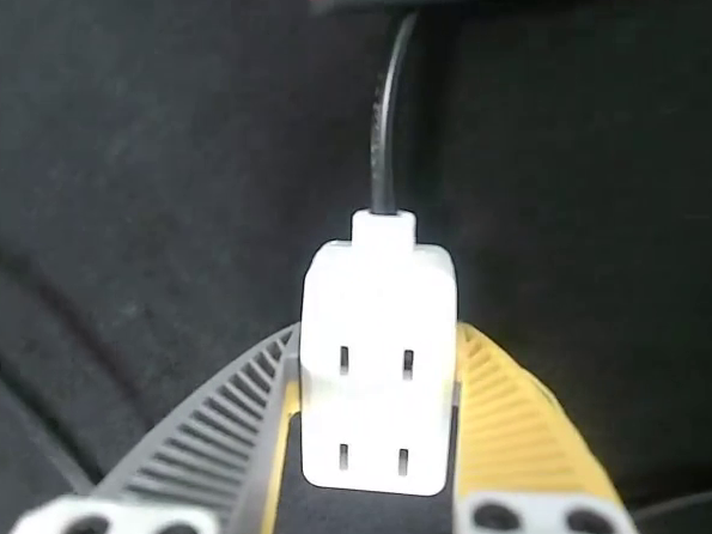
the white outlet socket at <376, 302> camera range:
9.9 cm.
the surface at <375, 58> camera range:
10.8 cm.
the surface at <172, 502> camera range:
7.8 cm.
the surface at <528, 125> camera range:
11.0 cm.
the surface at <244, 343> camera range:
12.8 cm.
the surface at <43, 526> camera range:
6.9 cm.
